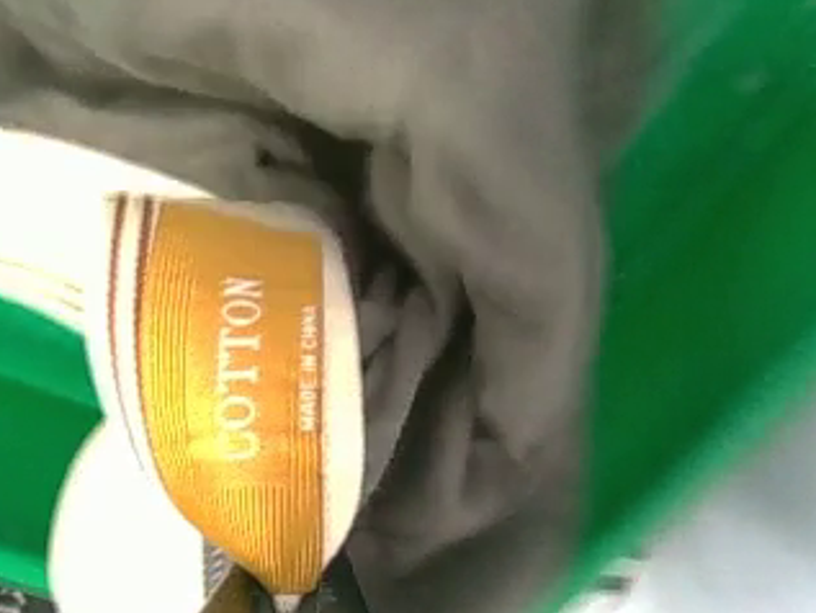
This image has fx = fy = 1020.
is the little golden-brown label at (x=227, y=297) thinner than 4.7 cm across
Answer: yes
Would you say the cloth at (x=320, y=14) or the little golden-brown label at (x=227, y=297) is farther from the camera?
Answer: Farther: the cloth
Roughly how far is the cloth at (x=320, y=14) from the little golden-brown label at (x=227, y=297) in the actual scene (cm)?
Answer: ~6.5 cm
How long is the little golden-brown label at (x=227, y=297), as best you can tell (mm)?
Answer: 48 mm.
